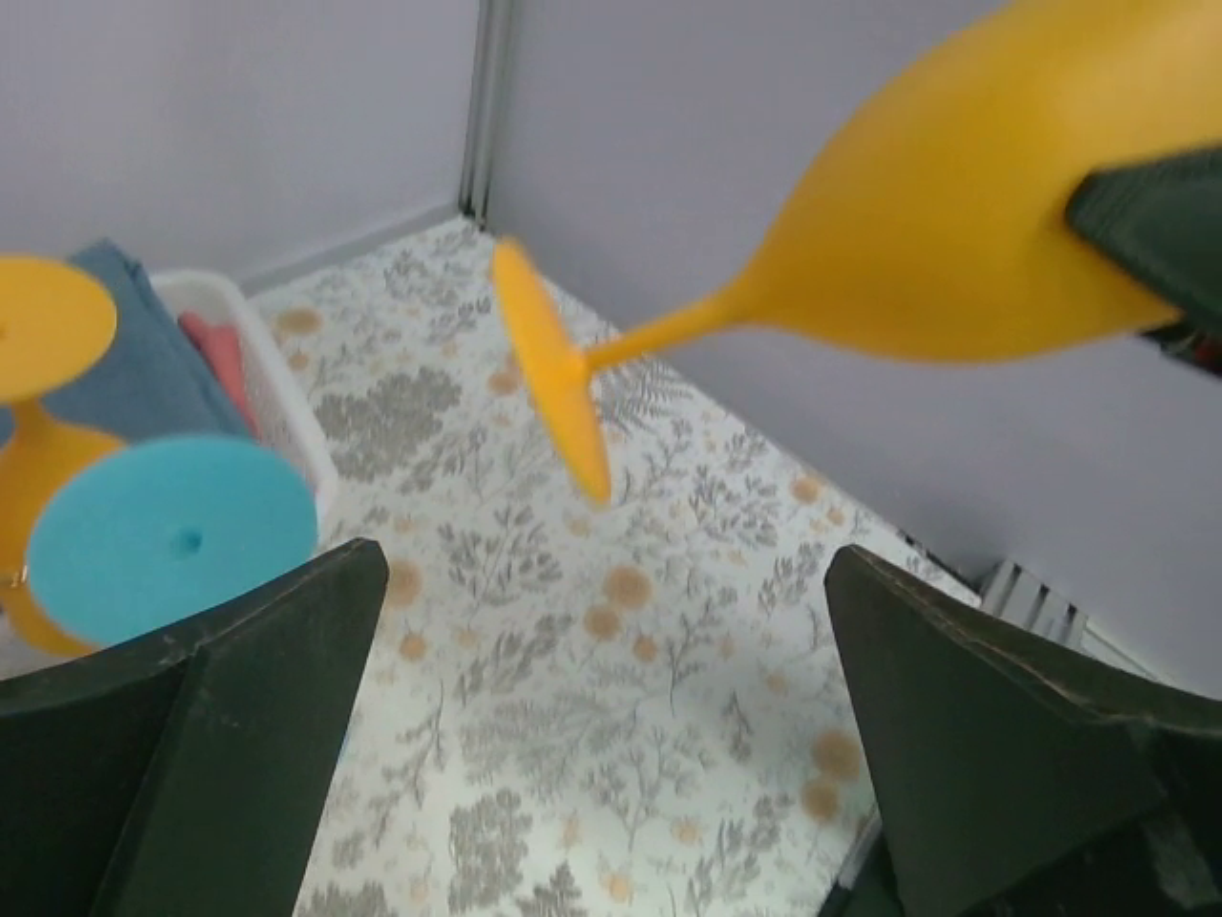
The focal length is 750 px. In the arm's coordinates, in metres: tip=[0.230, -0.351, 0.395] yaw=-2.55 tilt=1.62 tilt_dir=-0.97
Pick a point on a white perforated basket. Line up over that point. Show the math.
White perforated basket: at (291, 428)
Going straight down, the gripper lands: below the picture
Gap right in the picture ≈ -0.147 m
Gap up in the picture ≈ 0.272 m
Picture right, in the arm's axes = (cos(yaw), sin(yaw)) = (cos(-2.55), sin(-2.55)) = (-0.830, -0.558)
Picture up, in the arm's axes = (-sin(yaw), cos(yaw)) = (0.558, -0.830)
Move = gap right × picture right + gap up × picture up = -0.147 × (-0.830, -0.558) + 0.272 × (0.558, -0.830) = (0.274, -0.144) m
Goal = tip + move = (0.230, -0.351) + (0.274, -0.144) = (0.504, -0.495) m
Length of the move = √(0.274² + (-0.144)²) = 0.310 m
Already lined up (within 0.02 m)? 0.310 ≥ 0.02, so no
